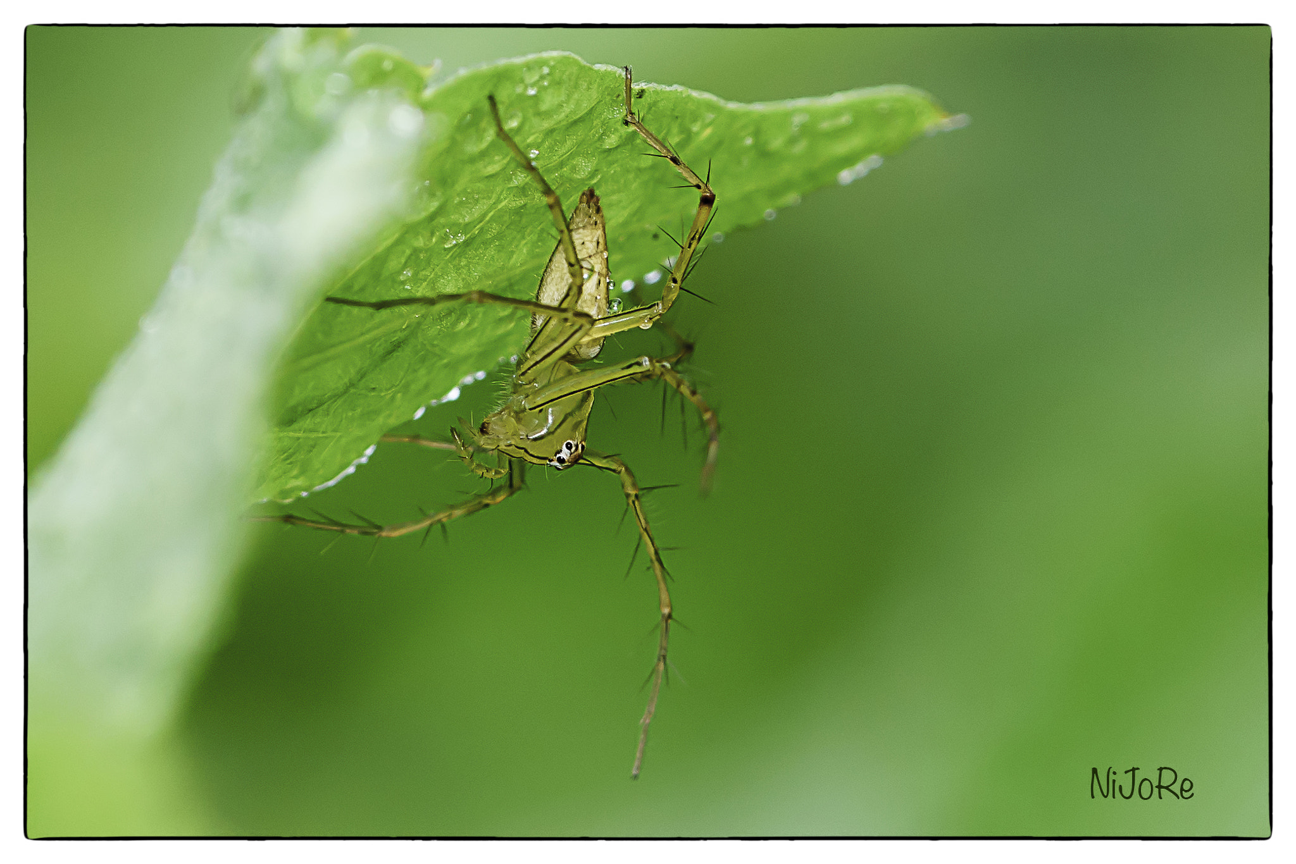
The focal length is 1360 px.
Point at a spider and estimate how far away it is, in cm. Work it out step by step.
Position in the image: (560, 372)
Edge pixels: (628, 66), (633, 776)
Apparent size = √((633 − 628)² + (776 − 66)²) = 710 px
Actual size ≈ 2.2 cm
Depth = focal length × actual size ÷ apparent size = 1360 × 2.2 ÷ 710 = 4.2 cm
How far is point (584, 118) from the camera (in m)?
0.04
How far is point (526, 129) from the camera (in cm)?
3.6
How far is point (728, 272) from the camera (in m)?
0.05
